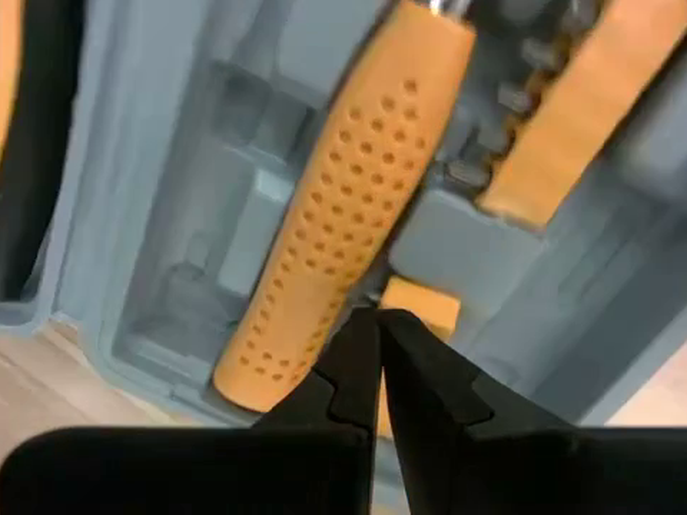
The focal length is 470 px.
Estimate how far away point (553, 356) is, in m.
0.124
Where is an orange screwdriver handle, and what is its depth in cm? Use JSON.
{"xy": [398, 95], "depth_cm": 9.0}
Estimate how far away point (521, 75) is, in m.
0.094
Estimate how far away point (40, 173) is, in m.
0.109
